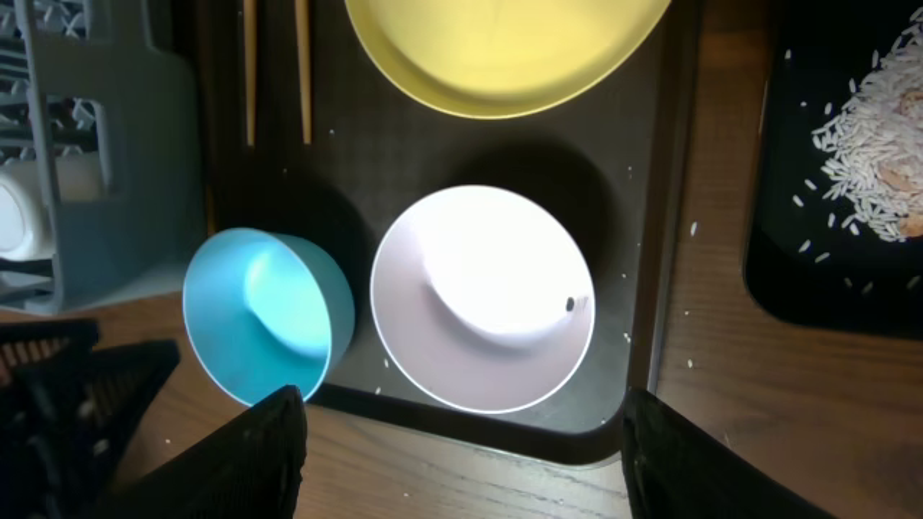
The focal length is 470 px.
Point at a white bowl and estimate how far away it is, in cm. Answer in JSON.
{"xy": [485, 303], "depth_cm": 28.6}
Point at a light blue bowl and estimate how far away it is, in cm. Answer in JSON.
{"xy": [267, 296], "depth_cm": 34.5}
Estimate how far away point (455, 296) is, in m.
0.291
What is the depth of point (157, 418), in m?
0.418
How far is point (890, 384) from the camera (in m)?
0.226
